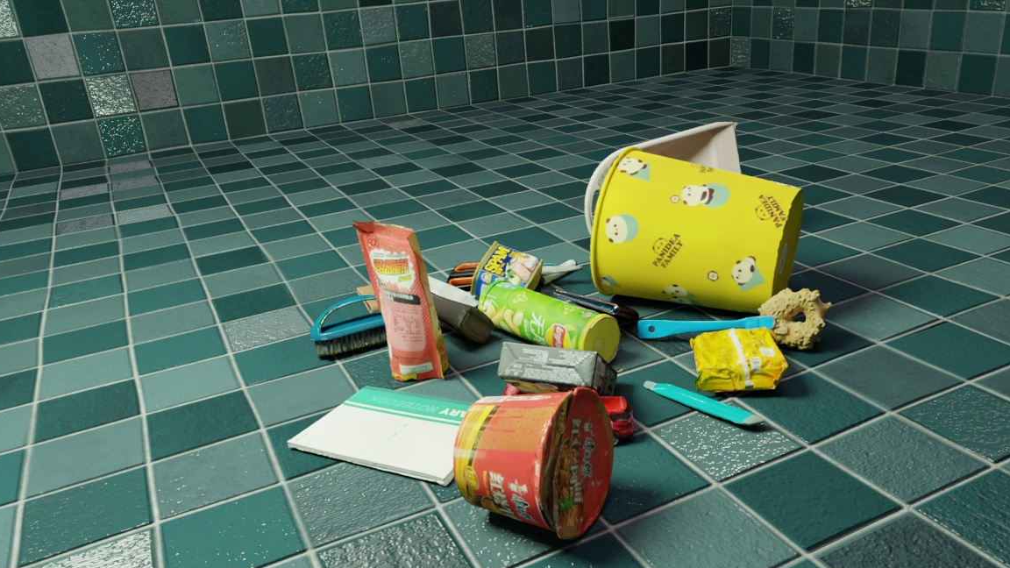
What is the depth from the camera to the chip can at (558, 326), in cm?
110.3
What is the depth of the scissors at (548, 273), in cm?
130.5
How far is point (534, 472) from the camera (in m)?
0.706
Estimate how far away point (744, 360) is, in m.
0.969
